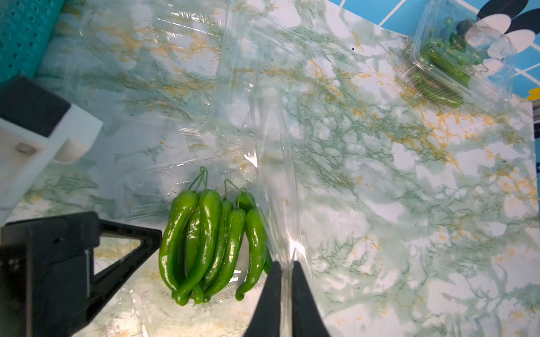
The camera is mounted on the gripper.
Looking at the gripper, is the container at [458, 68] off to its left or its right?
Right
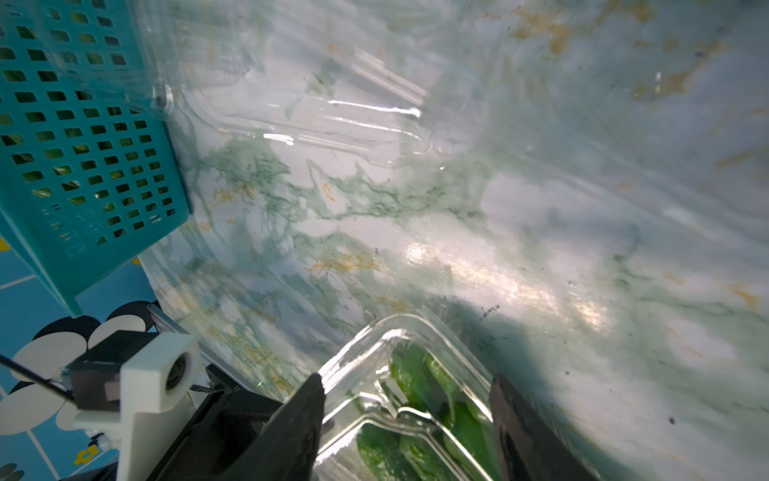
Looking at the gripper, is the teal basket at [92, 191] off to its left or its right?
Left
